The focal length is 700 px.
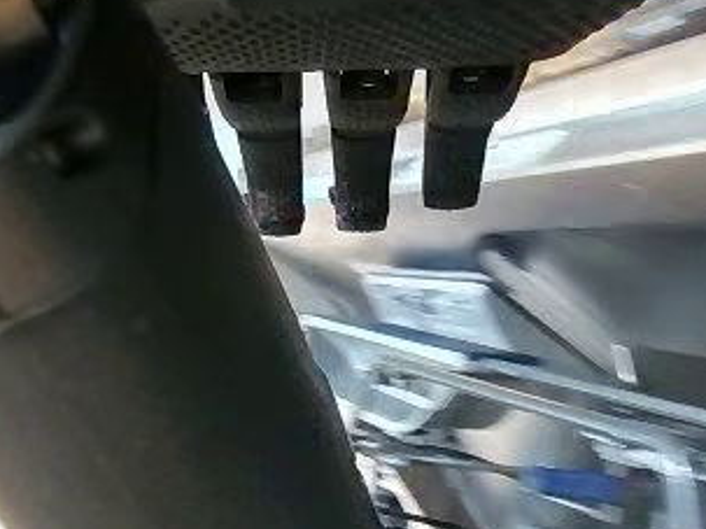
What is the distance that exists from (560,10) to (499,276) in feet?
0.688

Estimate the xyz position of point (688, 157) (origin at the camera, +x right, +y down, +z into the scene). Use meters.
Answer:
(0.089, -0.027, 0.199)

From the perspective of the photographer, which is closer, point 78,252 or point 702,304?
point 78,252

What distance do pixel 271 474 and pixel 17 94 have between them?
4.5 cm

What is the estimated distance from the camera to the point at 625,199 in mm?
219

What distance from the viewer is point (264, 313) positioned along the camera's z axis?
74 millimetres

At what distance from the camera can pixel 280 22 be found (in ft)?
0.220

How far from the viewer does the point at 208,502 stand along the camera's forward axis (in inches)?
2.80

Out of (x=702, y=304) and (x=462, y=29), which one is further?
(x=702, y=304)

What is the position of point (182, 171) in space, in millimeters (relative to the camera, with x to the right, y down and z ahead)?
(-15, -8, 64)

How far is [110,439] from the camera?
65mm

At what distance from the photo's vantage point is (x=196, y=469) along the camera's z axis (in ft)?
0.228

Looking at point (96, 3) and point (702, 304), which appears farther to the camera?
point (702, 304)

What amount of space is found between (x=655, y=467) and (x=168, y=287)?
235mm

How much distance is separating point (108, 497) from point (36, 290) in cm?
2.3

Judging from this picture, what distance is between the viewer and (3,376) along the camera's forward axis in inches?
2.39

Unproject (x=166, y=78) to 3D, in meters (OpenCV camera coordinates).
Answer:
(-0.016, -0.016, 0.062)

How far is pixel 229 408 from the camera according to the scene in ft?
0.230

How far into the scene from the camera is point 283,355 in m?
0.076

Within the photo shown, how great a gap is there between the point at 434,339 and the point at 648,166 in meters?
0.139

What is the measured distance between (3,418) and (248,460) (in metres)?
0.025
